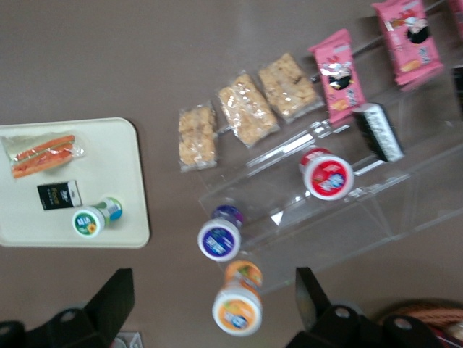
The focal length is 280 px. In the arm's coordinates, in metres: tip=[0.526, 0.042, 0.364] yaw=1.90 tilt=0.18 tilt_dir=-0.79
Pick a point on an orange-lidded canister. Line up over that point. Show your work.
Orange-lidded canister: at (237, 308)
Going straight down, the gripper lands at: (262, 162)
Gap right in the picture ~ -0.013 m
Gap up in the picture ~ -0.133 m
Picture right, in the arm's axes = (cos(yaw), sin(yaw)) = (cos(1.90), sin(1.90)) = (-0.323, 0.946)
Picture up, in the arm's axes = (-sin(yaw), cos(yaw)) = (-0.946, -0.323)
Move = gap right * picture right + gap up * picture up = -0.013 * (-0.323, 0.946) + (-0.133) * (-0.946, -0.323) = (0.130, 0.031) m
New position = tip + move = (0.526, 0.042) + (0.130, 0.031) = (0.656, 0.073) m
Length of the move = sqrt(0.130**2 + 0.031**2) = 0.134 m
Lined up already (within 0.02 m)? 0.134 >= 0.02, so no
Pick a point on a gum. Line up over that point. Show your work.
Gum: at (91, 220)
Going straight down, the gripper lands at: (262, 162)
Gap right in the picture ~ -0.298 m
Gap up in the picture ~ -0.092 m
Picture right, in the arm's axes = (cos(yaw), sin(yaw)) = (cos(1.90), sin(1.90)) = (-0.323, 0.946)
Picture up, in the arm's axes = (-sin(yaw), cos(yaw)) = (-0.946, -0.323)
Move = gap right * picture right + gap up * picture up = -0.298 * (-0.323, 0.946) + (-0.092) * (-0.946, -0.323) = (0.183, -0.252) m
New position = tip + move = (0.526, 0.042) + (0.183, -0.252) = (0.709, -0.210) m
Length of the move = sqrt(0.183**2 + (-0.252)**2) = 0.311 m
Lined up already (within 0.02 m)? 0.311 >= 0.02, so no
